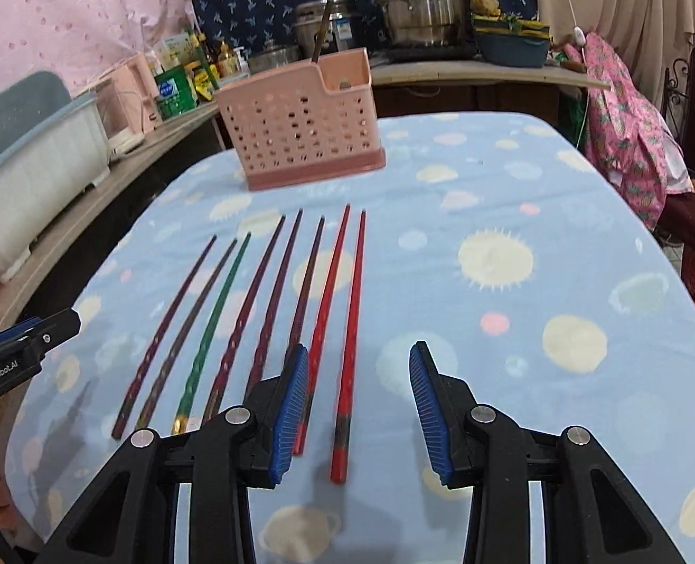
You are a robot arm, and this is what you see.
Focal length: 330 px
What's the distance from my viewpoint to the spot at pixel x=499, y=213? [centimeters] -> Roughly 27.1 cm.
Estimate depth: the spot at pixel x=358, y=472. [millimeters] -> Roughly 152 mm.
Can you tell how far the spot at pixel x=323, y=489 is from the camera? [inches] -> Roughly 5.8 in.
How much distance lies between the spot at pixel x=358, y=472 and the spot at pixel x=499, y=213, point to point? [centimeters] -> Roughly 24.1 cm.
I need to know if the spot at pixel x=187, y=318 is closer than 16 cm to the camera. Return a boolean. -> False
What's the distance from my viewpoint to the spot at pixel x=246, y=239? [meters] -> Roughly 0.325 m.
